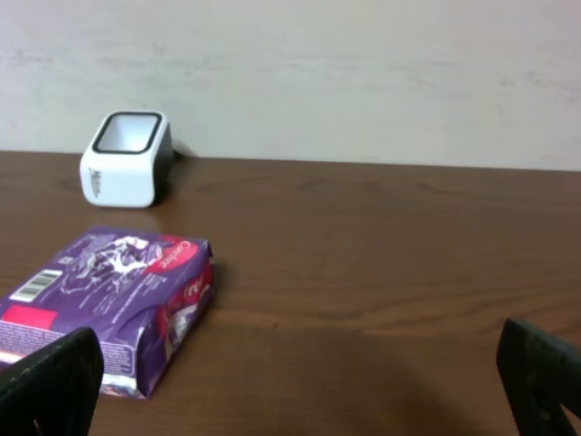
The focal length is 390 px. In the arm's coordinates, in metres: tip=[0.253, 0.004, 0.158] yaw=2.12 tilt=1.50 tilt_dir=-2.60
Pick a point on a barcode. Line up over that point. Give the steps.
Barcode: pixel (26, 294)
Where the gripper would land: below the picture
Error right in the picture ≈ -0.180 m
Error up in the picture ≈ 0.138 m
Picture right, in the arm's axes = (cos(yaw), sin(yaw)) = (cos(2.12), sin(2.12)) = (-0.522, 0.853)
Picture up, in the arm's axes = (-sin(yaw), cos(yaw)) = (-0.853, -0.522)
Move = error right × picture right + error up × picture up = -0.180 × (-0.522, 0.853) + 0.138 × (-0.853, -0.522) = (-0.024, -0.226) m
New position = tip + move = (0.253, 0.004) + (-0.024, -0.226) = (0.229, -0.222) m
Length of the move = √((-0.024)² + (-0.226)²) = 0.227 m
Lined up already (within 0.02 m)? 0.227 ≥ 0.02, so no
